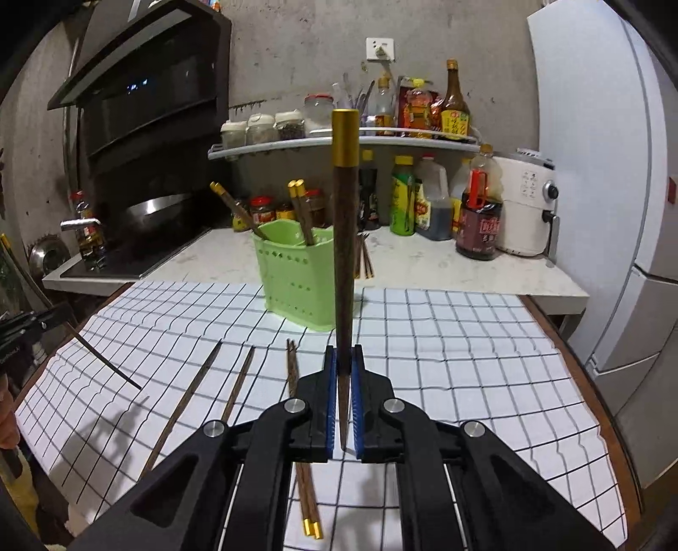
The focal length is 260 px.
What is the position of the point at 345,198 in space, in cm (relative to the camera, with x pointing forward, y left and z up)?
(6.4, -0.1, 2.3)

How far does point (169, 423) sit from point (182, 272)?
0.468 meters

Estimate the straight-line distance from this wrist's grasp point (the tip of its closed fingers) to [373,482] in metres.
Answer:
0.149

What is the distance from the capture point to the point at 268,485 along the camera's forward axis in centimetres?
4.3

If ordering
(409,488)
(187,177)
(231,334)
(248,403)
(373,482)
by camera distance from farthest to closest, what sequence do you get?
(187,177) → (231,334) → (248,403) → (373,482) → (409,488)

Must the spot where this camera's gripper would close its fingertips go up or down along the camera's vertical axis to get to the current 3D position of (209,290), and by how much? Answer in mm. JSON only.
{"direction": "up", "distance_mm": 34}

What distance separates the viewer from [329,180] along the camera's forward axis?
79.8cm

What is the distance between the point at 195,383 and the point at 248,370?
77 millimetres

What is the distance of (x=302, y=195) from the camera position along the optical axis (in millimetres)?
241

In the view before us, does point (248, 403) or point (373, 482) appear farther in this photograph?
point (248, 403)

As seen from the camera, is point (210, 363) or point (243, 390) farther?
point (210, 363)

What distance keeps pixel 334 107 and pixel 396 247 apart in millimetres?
447

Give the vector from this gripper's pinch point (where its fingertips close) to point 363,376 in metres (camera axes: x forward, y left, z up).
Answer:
(-0.035, -0.007, 0.004)

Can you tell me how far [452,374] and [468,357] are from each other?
0.042 metres

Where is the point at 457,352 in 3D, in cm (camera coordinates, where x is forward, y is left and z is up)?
(32.7, -15.9, -8.7)

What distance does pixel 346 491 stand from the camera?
0.587ft

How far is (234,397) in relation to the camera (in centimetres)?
26.9

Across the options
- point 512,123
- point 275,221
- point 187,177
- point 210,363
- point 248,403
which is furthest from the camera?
point 187,177

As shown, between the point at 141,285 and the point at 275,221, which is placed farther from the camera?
the point at 141,285

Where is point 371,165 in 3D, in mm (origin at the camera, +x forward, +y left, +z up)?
(736, -91, 380)

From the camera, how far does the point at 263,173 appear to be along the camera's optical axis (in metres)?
0.801

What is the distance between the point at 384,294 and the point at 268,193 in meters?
0.604

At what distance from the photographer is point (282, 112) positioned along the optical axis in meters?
0.694

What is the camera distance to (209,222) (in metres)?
0.906

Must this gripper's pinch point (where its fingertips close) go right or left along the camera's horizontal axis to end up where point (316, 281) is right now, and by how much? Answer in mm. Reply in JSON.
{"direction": "left", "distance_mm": 35}

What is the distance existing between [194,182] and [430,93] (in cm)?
86.3

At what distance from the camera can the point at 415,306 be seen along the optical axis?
0.435m
